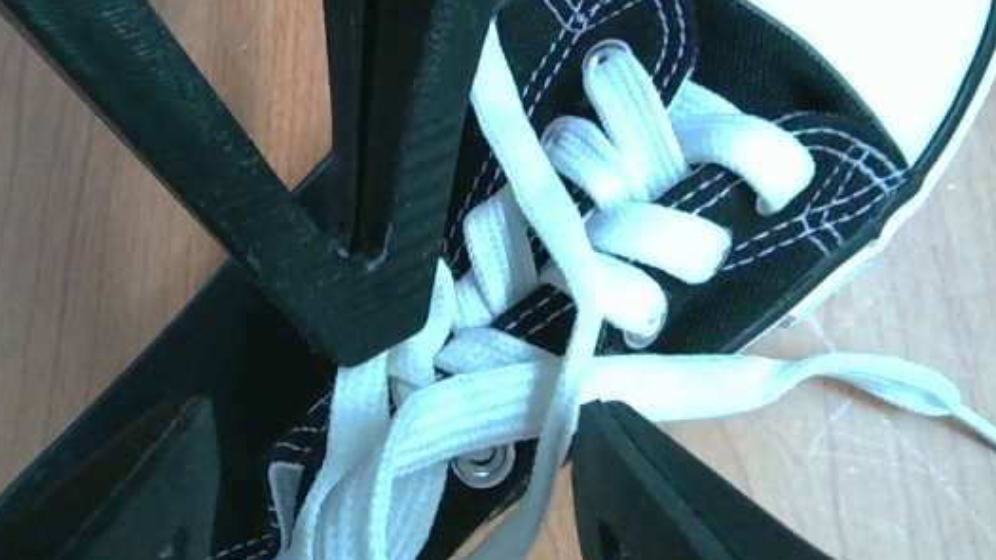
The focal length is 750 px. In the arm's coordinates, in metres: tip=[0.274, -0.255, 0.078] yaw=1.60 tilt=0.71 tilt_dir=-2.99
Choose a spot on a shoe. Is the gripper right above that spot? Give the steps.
Shoe: at (733, 80)
Where the gripper would land: (399, 446)
Offset right in the picture ~ 0.057 m
Offset up in the picture ~ 0.059 m
Picture right, in the arm's axes = (cos(yaw), sin(yaw)) = (cos(1.60), sin(1.60)) = (-0.029, 1.000)
Picture up, in the arm's axes = (-sin(yaw), cos(yaw)) = (-1.000, -0.029)
Move = offset right * picture right + offset up * picture up = 0.057 * (-0.029, 1.000) + 0.059 * (-1.000, -0.029) = (-0.061, 0.055) m
Target = tip + move = (0.274, -0.255) + (-0.061, 0.055) = (0.213, -0.200) m
Distance to move = sqrt((-0.061)**2 + 0.055**2) = 0.082 m
Lined up (within 0.02 m)? 0.082 >= 0.02, so no
